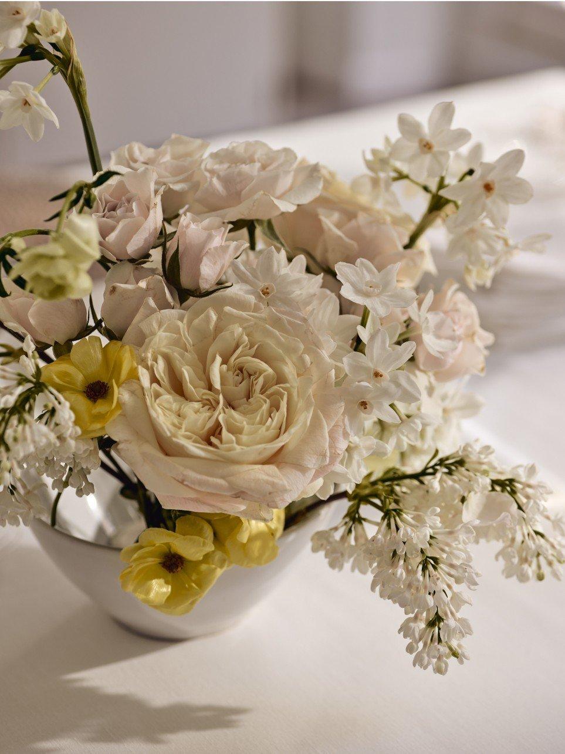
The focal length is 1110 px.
Euclidean distance the vase rim at pixel (120, 548) to the large blush rose at pixel (231, 409):
11.8 centimeters
the large blush rose at pixel (231, 409) depth estimate:
47.8 centimeters
sensor-to-white ceramic vase at pixel (103, 565) distance:
55.9 centimeters
more distant: the spot at (437, 161) or the spot at (153, 288):
the spot at (437, 161)
